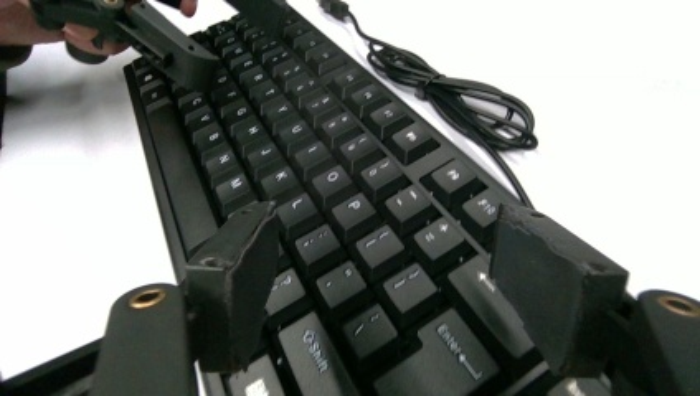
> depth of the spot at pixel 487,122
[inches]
7.3 in
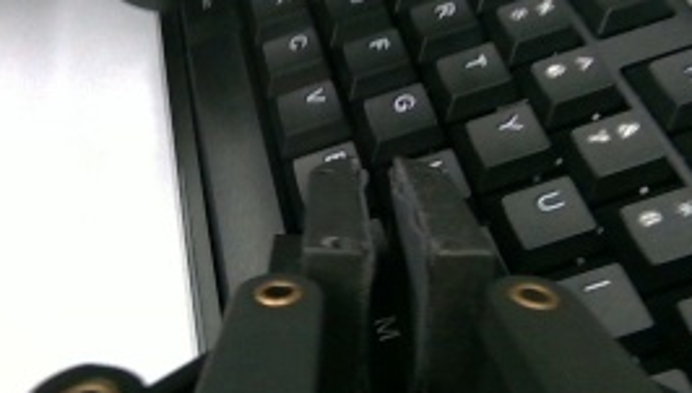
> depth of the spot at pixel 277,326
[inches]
2.4 in
